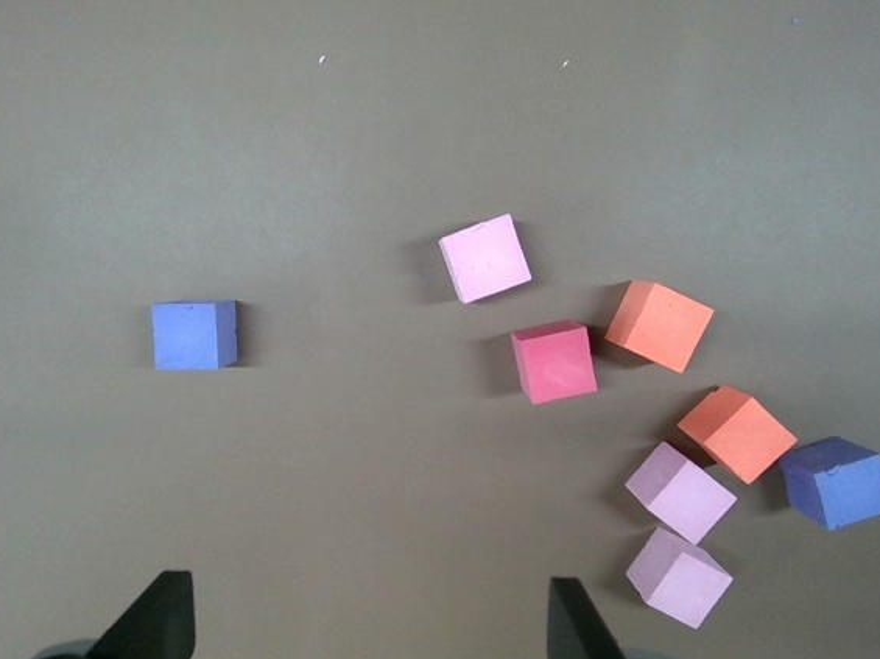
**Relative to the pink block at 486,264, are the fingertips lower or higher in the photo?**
lower

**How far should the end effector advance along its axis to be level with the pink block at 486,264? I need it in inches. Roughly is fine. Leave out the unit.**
15

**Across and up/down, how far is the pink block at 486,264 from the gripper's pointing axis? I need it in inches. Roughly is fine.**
3 to the right and 5 up

